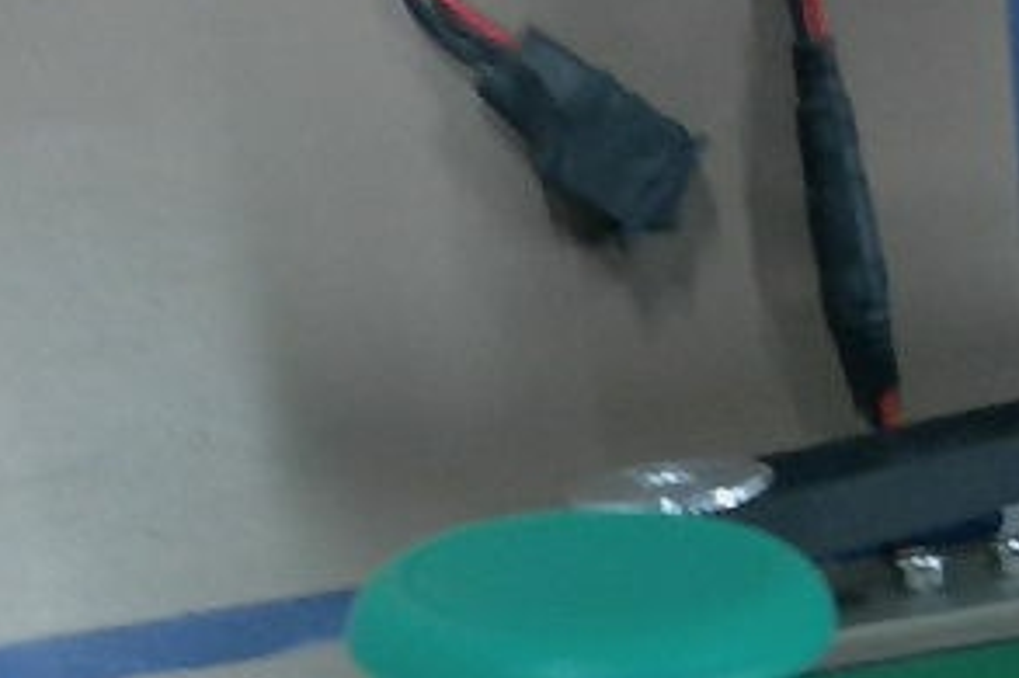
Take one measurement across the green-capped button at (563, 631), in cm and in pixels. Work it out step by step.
True size ≈ 4.0 cm
Opposite edges: (349, 631), (832, 631)
Size in pixels = 832 - 349 = 483 px
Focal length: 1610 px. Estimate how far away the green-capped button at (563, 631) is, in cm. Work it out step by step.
Distance = focal length × true size / size in pixels = 1610 × 4.0 / 483 = 13.3 cm
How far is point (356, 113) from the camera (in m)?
0.267
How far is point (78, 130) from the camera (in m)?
0.263
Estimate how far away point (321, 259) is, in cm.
27.1
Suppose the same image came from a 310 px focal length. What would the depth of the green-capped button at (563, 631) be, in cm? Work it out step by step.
Distance = focal length × true size / size in pixels = 310 × 4.0 / 483 = 2.6 cm
